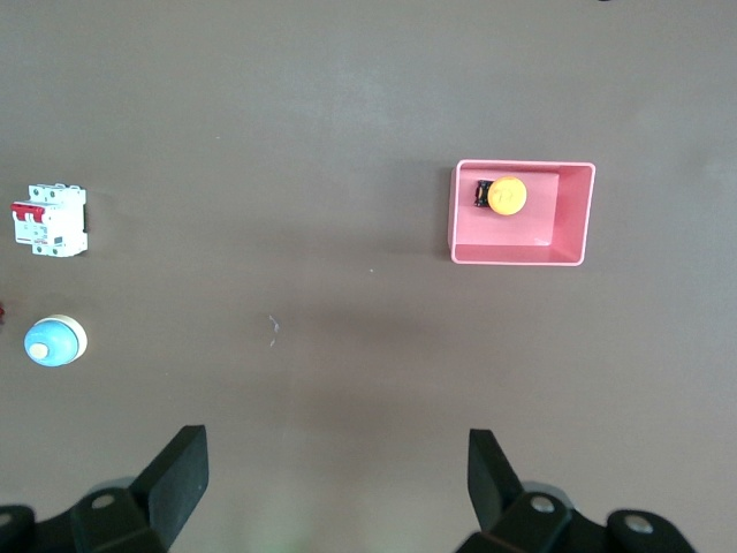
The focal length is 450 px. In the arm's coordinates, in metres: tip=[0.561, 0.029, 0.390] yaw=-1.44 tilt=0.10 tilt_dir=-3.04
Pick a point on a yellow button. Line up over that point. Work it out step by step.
Yellow button: at (508, 192)
Going straight down, the gripper lands at: (360, 258)
Offset right in the image ≈ 0.154 m
Offset up in the image ≈ 0.082 m
Image right, in the arm's axes = (cos(yaw), sin(yaw)) = (cos(-1.44), sin(-1.44)) = (0.130, -0.991)
Image up, in the arm's axes = (-sin(yaw), cos(yaw)) = (0.991, 0.130)
Move = offset right · image right + offset up · image up = 0.154 · (0.130, -0.991) + 0.082 · (0.991, 0.130) = (0.101, -0.142) m
New position = tip + move = (0.561, 0.029) + (0.101, -0.142) = (0.662, -0.113) m
Distance to move = √(0.101² + (-0.142)²) = 0.174 m
Lined up before moving (within 0.02 m)? 0.174 ≥ 0.02, so no
